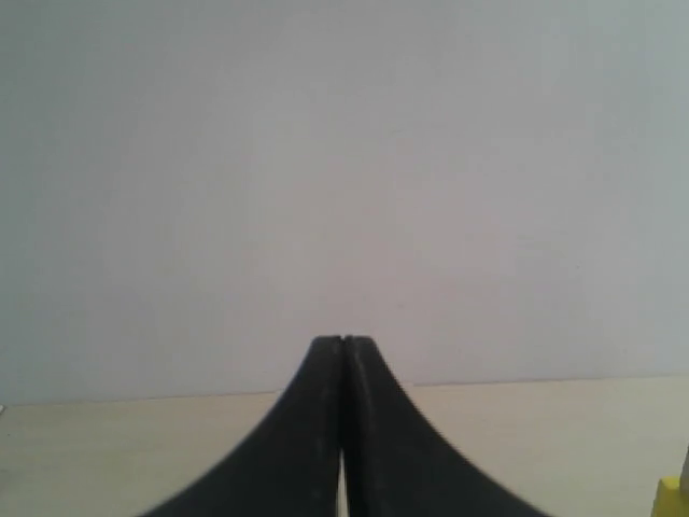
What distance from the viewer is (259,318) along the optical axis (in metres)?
0.691

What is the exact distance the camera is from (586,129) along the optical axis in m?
0.643

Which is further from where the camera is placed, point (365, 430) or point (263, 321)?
point (263, 321)

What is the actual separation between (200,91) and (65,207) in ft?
0.691

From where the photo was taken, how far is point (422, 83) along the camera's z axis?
61.4 centimetres

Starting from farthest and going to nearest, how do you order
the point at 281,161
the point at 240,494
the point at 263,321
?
1. the point at 263,321
2. the point at 281,161
3. the point at 240,494

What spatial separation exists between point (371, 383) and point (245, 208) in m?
0.570

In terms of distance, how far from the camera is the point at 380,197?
2.146 feet

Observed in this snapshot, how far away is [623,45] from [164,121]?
1.751 feet

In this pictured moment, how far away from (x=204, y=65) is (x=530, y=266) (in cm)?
47.5

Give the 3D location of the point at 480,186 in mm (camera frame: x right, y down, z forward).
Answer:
(171, -59, 659)

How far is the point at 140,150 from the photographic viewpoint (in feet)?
2.017

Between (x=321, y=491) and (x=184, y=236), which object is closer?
(x=321, y=491)

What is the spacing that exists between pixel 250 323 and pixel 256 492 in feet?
2.119

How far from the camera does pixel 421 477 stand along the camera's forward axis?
66 millimetres

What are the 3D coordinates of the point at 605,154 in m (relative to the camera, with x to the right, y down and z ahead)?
(0.322, -0.098, 0.656)

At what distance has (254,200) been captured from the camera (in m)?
0.645

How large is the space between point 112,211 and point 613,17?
0.618 metres

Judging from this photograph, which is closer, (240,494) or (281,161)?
(240,494)

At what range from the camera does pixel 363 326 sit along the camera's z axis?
2.316ft

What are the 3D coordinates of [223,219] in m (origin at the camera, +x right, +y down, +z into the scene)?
(-0.146, -0.019, 0.649)

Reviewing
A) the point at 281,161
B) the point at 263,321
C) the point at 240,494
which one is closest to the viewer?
the point at 240,494

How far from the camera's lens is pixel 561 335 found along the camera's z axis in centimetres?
73.6
